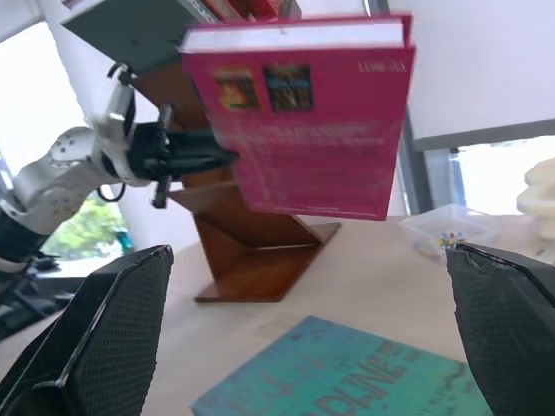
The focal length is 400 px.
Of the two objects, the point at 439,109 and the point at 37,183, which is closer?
the point at 37,183

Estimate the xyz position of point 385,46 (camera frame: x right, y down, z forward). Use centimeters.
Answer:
(7.4, -11.1, 27.3)

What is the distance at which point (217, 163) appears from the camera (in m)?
0.407

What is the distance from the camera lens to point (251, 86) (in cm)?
32.6

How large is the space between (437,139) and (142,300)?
2.958 feet

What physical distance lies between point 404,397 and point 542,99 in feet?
2.083

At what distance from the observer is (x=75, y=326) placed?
2.50 inches

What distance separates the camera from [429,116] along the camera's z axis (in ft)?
2.866

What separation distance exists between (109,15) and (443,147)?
2.326ft

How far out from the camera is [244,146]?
39.2 centimetres

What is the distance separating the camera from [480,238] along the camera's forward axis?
1.880 ft

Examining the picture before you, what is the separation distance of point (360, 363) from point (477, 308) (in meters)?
0.301

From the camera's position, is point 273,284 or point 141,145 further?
point 273,284

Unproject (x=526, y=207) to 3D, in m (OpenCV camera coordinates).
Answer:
(0.272, 0.000, 0.428)

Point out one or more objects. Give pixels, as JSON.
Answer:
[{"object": "wooden bookshelf", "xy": [258, 255]}, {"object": "small clear container", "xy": [438, 225]}]

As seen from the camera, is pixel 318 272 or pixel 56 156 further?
pixel 318 272

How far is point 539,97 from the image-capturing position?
69.9cm

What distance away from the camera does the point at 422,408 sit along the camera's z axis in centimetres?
29.8
